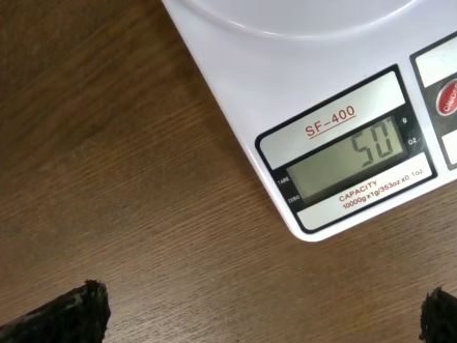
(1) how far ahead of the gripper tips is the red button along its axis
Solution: 75 mm
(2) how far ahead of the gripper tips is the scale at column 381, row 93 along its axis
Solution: 75 mm
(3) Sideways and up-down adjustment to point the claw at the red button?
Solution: right: 78 mm, up: 44 mm
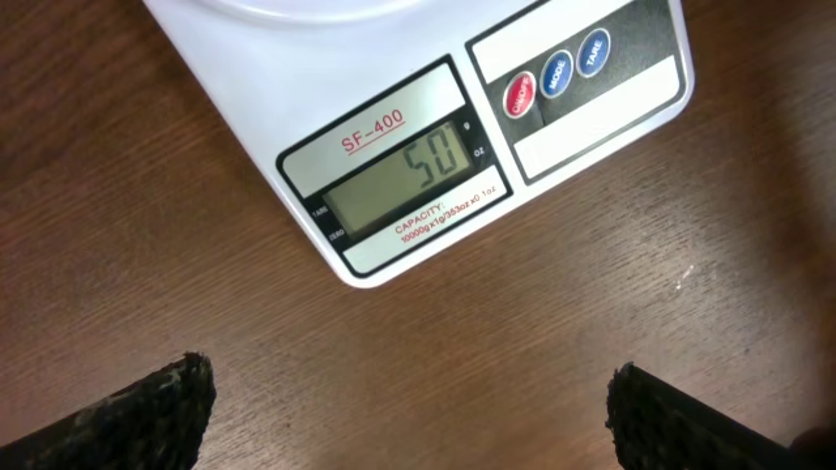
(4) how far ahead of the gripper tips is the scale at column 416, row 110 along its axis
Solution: 77 mm
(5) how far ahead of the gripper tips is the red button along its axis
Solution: 83 mm
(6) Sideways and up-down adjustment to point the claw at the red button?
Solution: right: 36 mm, up: 53 mm
